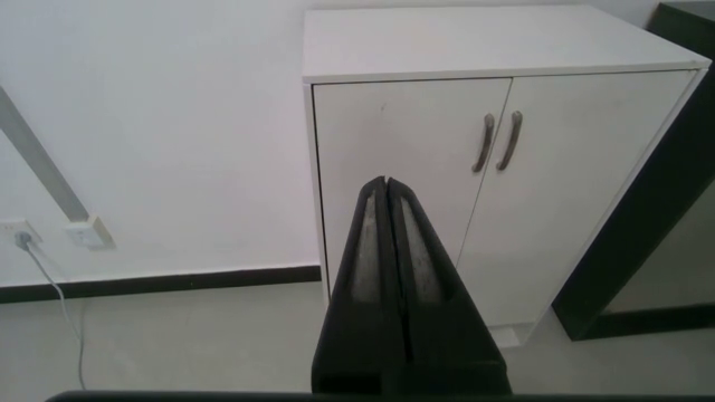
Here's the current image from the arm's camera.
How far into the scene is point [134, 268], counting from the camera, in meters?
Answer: 1.129 m
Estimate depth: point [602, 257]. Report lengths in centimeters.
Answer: 93.6 cm
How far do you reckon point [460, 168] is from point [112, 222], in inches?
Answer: 36.9 in
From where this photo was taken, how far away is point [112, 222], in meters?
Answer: 0.996 m
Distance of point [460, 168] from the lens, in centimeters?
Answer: 58.6 cm
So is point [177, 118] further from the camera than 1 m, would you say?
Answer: no
